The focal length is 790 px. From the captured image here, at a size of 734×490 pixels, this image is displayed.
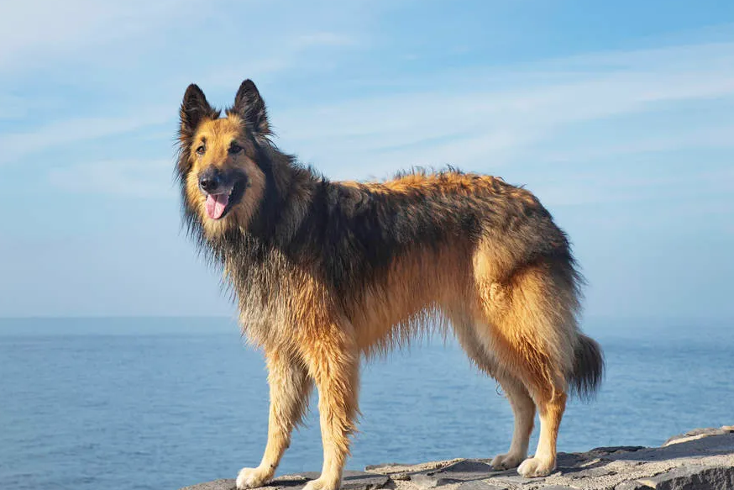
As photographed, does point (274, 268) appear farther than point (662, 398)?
No

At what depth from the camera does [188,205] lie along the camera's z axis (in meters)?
4.49

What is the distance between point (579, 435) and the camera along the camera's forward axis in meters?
24.8

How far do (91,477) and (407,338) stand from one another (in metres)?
22.7

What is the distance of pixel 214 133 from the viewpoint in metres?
4.29

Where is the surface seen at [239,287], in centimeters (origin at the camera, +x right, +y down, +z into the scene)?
(-73, 25, 453)

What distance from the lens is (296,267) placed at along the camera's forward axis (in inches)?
171

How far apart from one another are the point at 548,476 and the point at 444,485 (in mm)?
653

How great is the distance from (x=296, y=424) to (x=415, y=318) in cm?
95

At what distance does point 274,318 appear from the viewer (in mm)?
4362

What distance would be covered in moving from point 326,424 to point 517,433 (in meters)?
1.47

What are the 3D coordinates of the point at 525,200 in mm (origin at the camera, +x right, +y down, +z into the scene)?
(978, -275, 4884)

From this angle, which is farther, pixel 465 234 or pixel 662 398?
pixel 662 398

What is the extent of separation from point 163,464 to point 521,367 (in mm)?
23726

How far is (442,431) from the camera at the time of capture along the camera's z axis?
26.4 meters

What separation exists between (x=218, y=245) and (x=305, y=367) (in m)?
0.86

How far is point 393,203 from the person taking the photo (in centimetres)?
461

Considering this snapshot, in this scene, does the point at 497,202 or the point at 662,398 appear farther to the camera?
the point at 662,398

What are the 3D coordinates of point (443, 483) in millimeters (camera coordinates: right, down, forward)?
(445, 1396, 4602)

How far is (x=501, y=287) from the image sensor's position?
4.67m

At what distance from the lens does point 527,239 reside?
4.72m
